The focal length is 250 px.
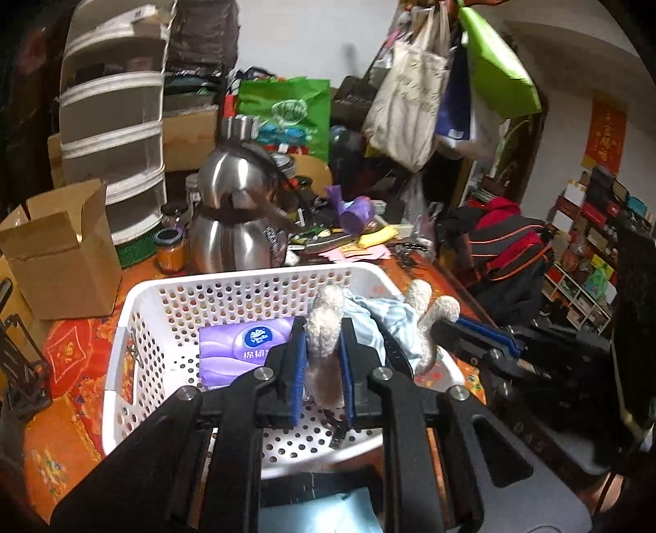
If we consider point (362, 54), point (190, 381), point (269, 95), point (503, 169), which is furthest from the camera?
point (503, 169)

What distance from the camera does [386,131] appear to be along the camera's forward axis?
2.218 feet

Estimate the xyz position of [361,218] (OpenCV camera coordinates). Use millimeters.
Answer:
(90, -92, 552)

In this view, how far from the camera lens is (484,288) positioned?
2.177 ft

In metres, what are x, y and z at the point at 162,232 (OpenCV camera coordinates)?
(-0.295, -0.052, 0.403)

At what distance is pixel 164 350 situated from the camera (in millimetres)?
261

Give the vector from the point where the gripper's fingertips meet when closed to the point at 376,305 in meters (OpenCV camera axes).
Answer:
(0.034, -0.007, 0.023)

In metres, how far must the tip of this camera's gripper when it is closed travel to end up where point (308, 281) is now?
0.18

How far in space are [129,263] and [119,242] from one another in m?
0.06

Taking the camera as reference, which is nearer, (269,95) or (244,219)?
(244,219)

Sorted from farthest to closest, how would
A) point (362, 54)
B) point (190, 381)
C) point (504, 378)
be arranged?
point (362, 54), point (190, 381), point (504, 378)

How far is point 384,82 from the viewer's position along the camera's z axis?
586 millimetres

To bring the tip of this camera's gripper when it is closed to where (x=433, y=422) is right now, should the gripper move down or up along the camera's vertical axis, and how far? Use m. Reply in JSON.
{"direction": "down", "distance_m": 0.019}

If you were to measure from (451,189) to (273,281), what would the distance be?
89.4 cm

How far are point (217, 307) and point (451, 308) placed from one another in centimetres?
24.9

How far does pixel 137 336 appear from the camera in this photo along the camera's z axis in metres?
0.20

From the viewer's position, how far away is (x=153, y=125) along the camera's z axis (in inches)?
13.51

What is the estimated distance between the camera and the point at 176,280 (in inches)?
9.71

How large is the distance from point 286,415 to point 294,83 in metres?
0.98

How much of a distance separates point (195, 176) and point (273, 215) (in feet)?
0.88

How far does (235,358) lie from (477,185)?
2282 mm

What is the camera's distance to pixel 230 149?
0.29 m

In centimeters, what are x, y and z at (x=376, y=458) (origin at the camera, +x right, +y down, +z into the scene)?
(6.3, 22.6, 21.7)

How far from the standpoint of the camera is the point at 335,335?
0.369 feet

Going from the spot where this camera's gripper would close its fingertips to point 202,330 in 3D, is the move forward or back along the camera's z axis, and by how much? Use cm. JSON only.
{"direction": "forward", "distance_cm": 8.7}

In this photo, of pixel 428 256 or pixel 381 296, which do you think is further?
pixel 428 256

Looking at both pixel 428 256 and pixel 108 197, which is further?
pixel 428 256
